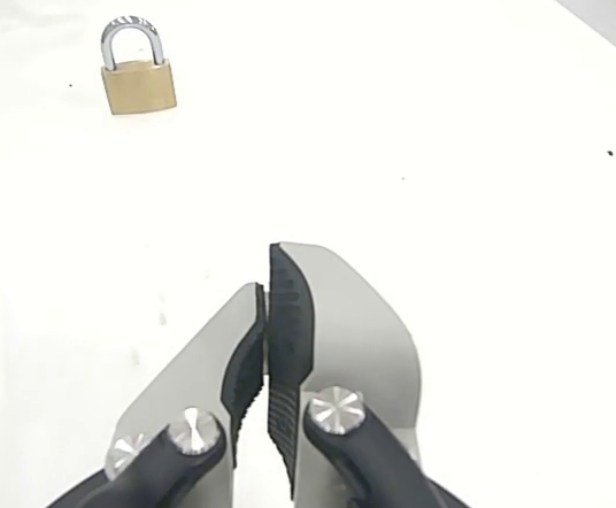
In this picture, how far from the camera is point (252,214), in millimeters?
305

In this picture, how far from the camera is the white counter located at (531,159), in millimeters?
354

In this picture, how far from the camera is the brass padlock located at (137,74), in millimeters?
347

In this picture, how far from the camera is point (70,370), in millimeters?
235

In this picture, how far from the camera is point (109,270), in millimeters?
272

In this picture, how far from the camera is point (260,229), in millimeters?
299

